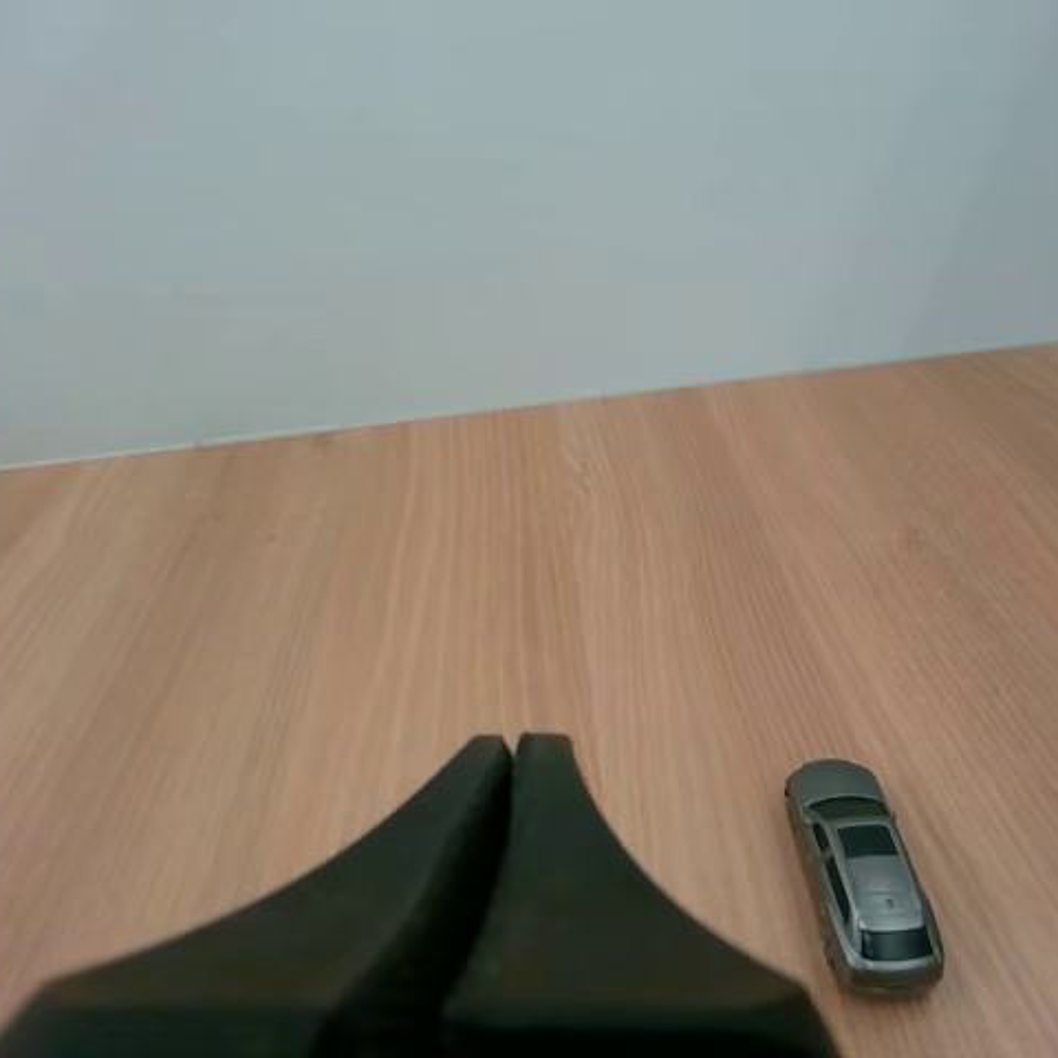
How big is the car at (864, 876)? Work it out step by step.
Physical span: about 6.6 cm
Opposite edges: (834, 761), (896, 993)
Span in the image = sqrt((896 - 834)^2 + (993 - 761)^2) = 240 px
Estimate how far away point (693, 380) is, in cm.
49.3
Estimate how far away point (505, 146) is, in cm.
40.7
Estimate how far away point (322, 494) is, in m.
0.427
